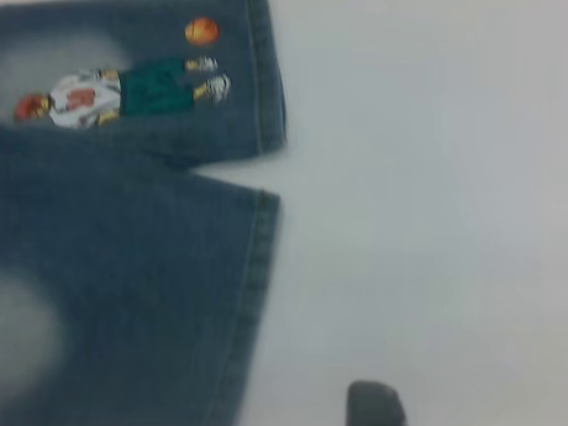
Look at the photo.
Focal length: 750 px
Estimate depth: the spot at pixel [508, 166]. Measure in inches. 20.0 in.
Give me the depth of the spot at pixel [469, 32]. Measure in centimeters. 58.7 cm.
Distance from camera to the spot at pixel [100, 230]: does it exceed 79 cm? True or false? False.
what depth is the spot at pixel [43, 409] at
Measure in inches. 17.5 in.
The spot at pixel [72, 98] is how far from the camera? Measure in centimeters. 59.4 cm.
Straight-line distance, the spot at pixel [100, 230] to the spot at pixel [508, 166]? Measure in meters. 0.278 m.
